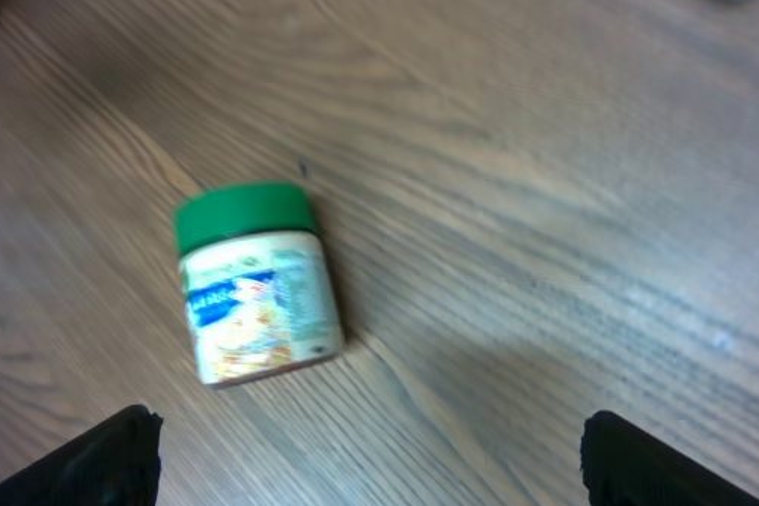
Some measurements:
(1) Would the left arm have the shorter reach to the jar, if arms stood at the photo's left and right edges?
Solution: Yes
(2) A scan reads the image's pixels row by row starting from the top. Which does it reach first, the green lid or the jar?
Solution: The green lid
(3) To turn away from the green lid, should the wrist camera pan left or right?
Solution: Right
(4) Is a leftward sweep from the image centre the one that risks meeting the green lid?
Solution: Yes
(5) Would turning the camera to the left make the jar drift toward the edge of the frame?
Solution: No
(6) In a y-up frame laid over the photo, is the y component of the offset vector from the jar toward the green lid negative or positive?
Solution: Positive
